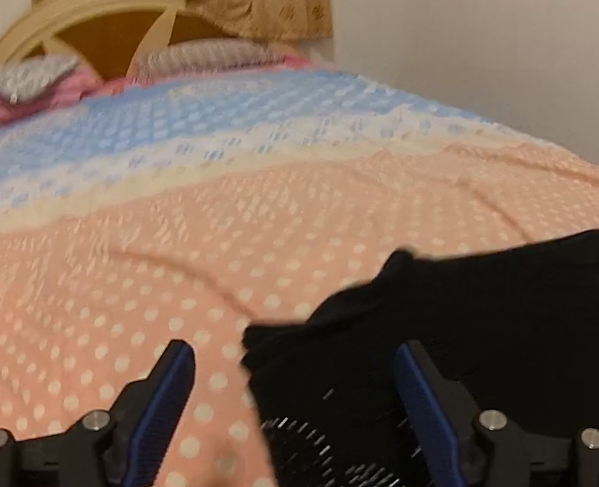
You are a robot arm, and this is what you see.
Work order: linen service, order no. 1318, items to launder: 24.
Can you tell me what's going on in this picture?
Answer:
A two-fingered gripper is held over a piece of black fabric on a bed with a colorful dotted cover, with pillows and a headboard in the background.
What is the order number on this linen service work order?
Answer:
The order number is 1318.
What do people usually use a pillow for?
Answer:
Resting the head while sleeping
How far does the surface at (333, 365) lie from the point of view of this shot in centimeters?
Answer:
16.1 cm
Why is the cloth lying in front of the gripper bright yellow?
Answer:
The cloth in front of the gripper is actually black, not yellow.
